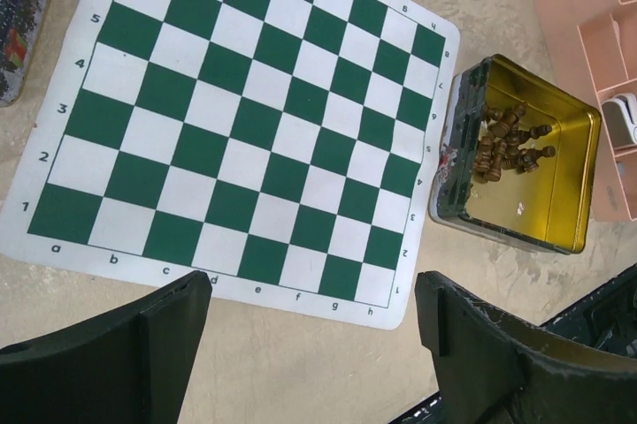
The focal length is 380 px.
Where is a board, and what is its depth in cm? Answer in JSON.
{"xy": [231, 155], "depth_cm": 31.8}
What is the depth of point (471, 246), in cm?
41.5
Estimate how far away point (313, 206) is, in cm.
34.4
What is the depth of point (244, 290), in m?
0.32
